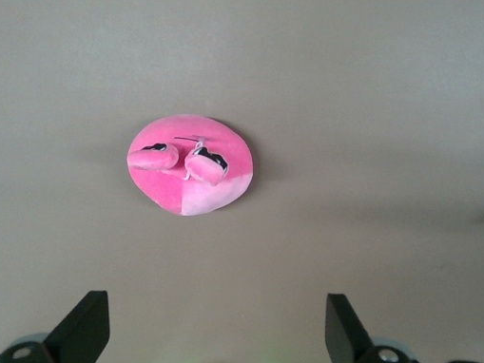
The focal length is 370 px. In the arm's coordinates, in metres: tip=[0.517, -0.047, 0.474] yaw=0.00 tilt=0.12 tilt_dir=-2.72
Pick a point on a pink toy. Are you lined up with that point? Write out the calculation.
Pink toy: at (188, 163)
Spot straight below the gripper: (264, 177)
Gap right in the picture ≈ -0.082 m
Gap up in the picture ≈ 0.041 m
Picture right, in the arm's axes = (cos(yaw), sin(yaw)) = (cos(0.00), sin(0.00)) = (1.000, 0.000)
Picture up, in the arm's axes = (-sin(yaw), cos(yaw)) = (0.000, 1.000)
Move = gap right · picture right + gap up · picture up = -0.082 · (1.000, 0.000) + 0.041 · (0.000, 1.000) = (-0.082, 0.041) m
Target = tip + move = (0.517, -0.047) + (-0.082, 0.041) = (0.435, -0.006) m
Distance to move = √((-0.082)² + 0.041²) = 0.092 m
Lined up (within 0.02 m)? 0.092 ≥ 0.02, so no
